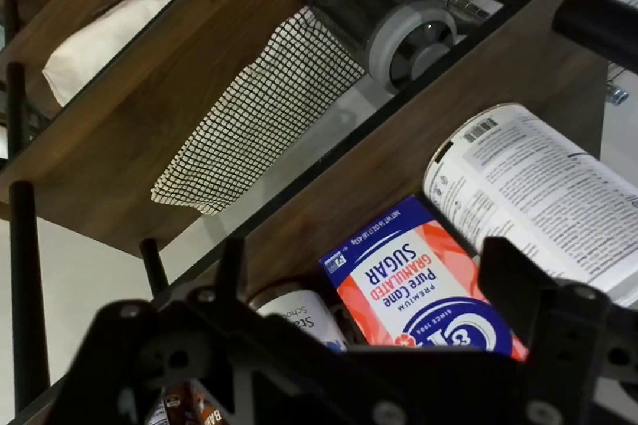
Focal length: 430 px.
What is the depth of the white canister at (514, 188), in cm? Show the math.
Actual size ≈ 14.2 cm
Endpoints: (446, 140), (634, 274)
Apparent size = √((634 − 446)² + (274 − 140)²) = 231 px
Depth = focal length × actual size / apparent size = 430 × 14.2 / 231 = 26.4 cm
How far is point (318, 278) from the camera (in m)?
0.39
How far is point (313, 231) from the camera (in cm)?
33.7
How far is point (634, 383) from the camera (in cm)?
11.4
